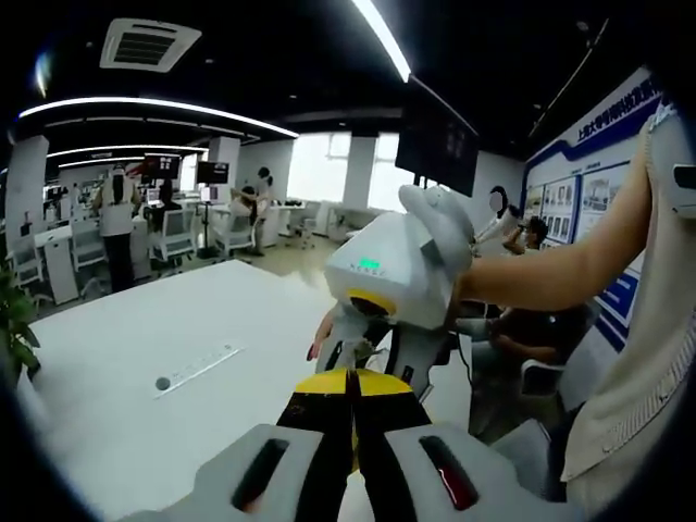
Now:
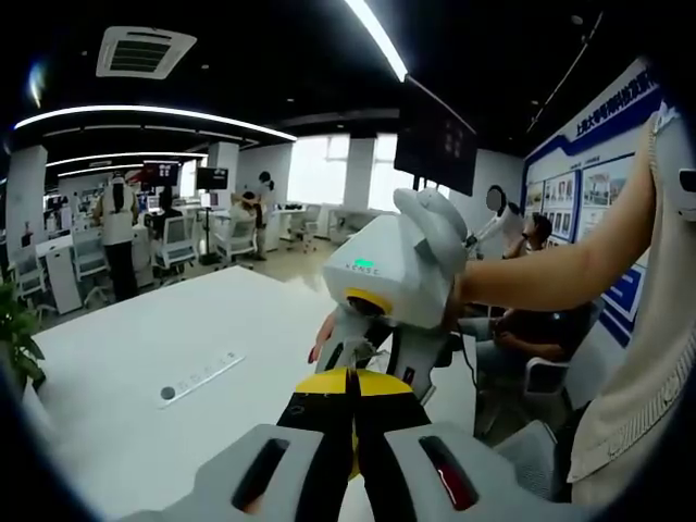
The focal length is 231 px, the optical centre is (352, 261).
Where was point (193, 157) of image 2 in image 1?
[194, 150]
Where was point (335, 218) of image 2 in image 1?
[334, 215]
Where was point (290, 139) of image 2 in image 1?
[292, 136]
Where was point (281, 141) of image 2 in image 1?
[282, 138]
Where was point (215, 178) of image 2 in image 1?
[216, 173]
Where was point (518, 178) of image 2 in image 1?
[518, 181]
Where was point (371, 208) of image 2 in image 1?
[371, 206]
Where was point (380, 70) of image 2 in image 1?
[383, 69]
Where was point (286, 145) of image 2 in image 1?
[287, 141]
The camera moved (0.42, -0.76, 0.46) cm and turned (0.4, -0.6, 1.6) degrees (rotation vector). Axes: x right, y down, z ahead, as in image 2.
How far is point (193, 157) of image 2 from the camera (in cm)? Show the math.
Match in image 1: (194, 150)
Lens distortion: too large to triangulate
Depth ≈ 527.9 cm
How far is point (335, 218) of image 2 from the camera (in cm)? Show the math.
Match in image 1: (334, 215)
Lens distortion: small
Without the rotation = (334, 215) rotated by (-0.4, 0.6, -1.6) degrees = (335, 217)
Shift in y = 217 − 218 = -1 px, too small to triangulate
Depth ≈ 499.3 cm
